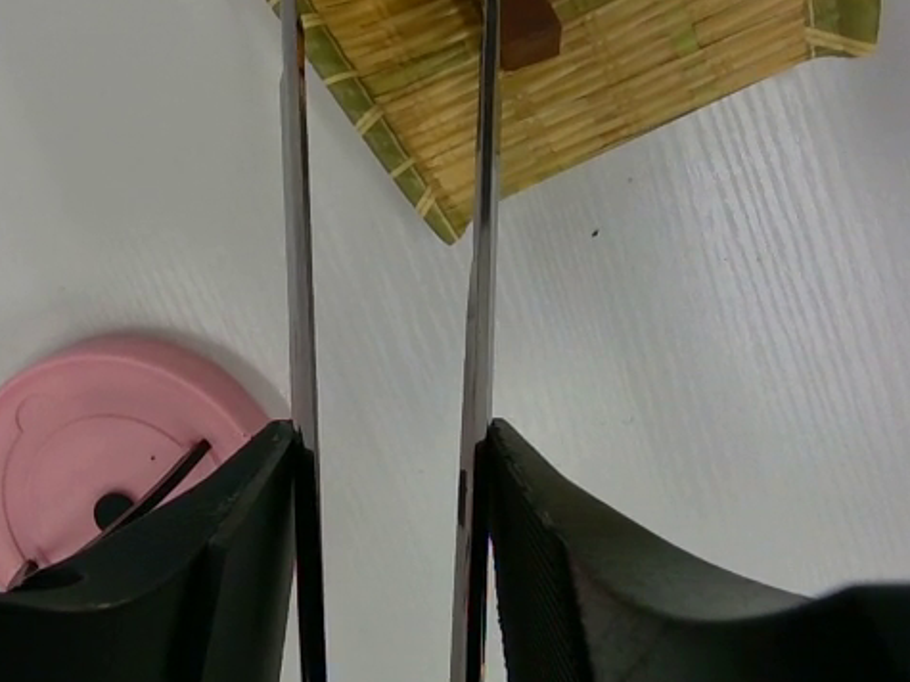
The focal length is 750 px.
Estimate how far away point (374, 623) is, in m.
0.285
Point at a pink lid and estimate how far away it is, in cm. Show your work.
Position in the image: (98, 418)
Endpoints: (52, 359), (129, 498)
Apparent size = √((129 - 52)² + (498 - 359)²) = 159 px
Physical size ≈ 5.6 cm
Depth = focal length × physical size / apparent size = 750 × 5.6 / 159 = 26.4 cm
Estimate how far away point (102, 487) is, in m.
0.266
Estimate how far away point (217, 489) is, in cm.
10.6
